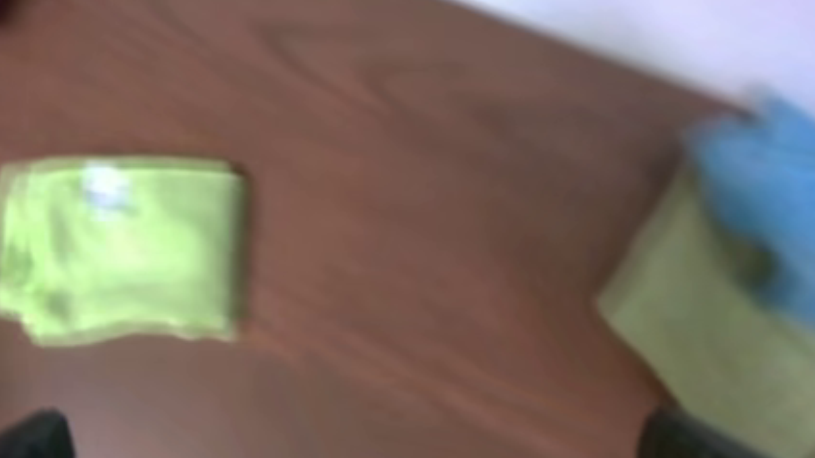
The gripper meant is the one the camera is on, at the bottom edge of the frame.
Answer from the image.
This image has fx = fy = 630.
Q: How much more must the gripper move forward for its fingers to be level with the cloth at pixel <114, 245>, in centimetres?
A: 30.9 centimetres.
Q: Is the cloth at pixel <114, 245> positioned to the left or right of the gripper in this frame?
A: Left.
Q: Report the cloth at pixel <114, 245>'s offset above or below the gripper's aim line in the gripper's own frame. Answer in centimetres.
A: 11.8 centimetres down.
